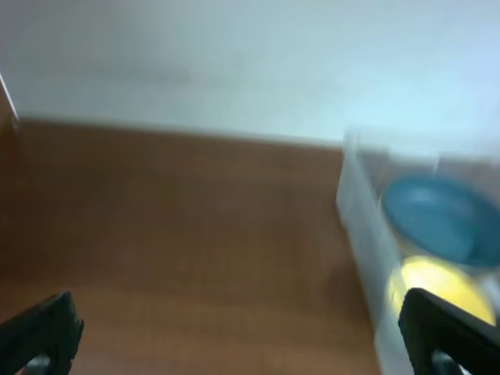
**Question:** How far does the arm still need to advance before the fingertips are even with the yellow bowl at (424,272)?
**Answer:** 273 millimetres

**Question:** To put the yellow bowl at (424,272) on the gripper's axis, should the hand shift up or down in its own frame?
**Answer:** down

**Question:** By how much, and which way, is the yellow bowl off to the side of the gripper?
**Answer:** 234 millimetres to the right

